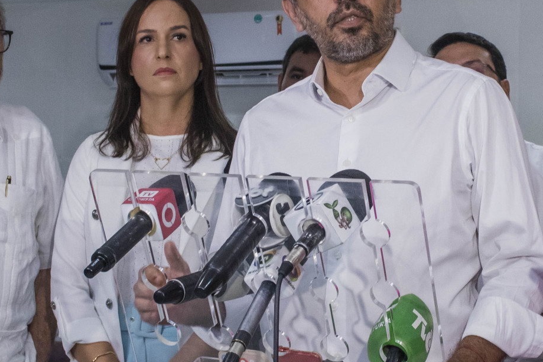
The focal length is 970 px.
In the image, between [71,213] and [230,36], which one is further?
[230,36]

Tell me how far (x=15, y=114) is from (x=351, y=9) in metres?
1.24

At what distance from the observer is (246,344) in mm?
1084

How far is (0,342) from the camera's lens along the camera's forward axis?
8.09 ft

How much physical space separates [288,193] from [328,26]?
2.18ft

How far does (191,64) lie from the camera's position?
7.72 ft

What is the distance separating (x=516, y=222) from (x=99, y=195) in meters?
0.66

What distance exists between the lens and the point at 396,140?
162 centimetres

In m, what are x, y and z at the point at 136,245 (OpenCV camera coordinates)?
(-0.16, 0.08, 1.20)

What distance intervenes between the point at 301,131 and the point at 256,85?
3682 mm

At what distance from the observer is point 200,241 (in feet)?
3.88

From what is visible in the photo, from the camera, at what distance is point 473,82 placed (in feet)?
5.25

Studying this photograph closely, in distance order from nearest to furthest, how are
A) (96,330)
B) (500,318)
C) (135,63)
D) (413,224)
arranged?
(413,224), (500,318), (96,330), (135,63)

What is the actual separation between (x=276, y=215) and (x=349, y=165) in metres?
0.55

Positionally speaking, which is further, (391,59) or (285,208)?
(391,59)

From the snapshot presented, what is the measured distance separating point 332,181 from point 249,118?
757 millimetres

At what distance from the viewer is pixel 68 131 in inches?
229

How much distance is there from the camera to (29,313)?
8.42 feet

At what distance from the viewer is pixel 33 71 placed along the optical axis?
593 cm

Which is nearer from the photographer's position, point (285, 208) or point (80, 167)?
point (285, 208)

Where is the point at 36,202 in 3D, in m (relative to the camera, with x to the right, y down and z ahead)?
(-0.61, 0.06, 2.57)

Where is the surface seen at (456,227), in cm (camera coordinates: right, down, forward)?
(30, 8, 157)

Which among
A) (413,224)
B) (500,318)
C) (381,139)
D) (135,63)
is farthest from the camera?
(135,63)
